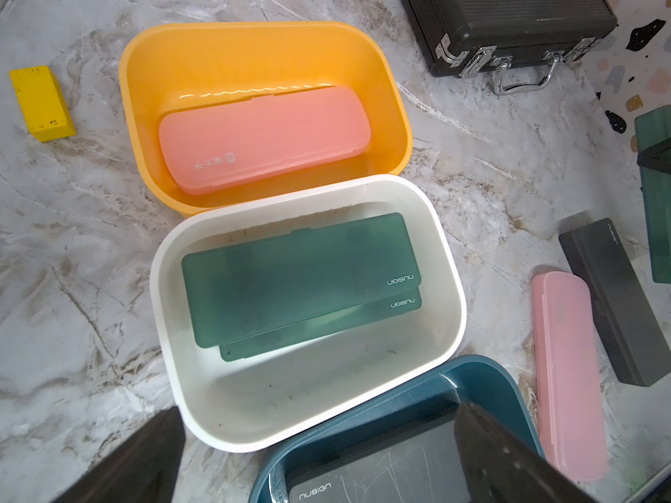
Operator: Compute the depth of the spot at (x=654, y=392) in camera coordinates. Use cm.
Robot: Approximately 40.2 cm.
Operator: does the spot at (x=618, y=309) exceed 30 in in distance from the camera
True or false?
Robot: False.
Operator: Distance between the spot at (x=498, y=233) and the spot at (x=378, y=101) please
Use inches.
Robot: Approximately 8.6 in.
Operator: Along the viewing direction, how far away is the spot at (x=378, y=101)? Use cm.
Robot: Approximately 31.3 cm.
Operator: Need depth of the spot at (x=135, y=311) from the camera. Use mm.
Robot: Approximately 236 mm.
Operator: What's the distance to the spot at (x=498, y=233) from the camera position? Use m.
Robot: Approximately 0.379 m.
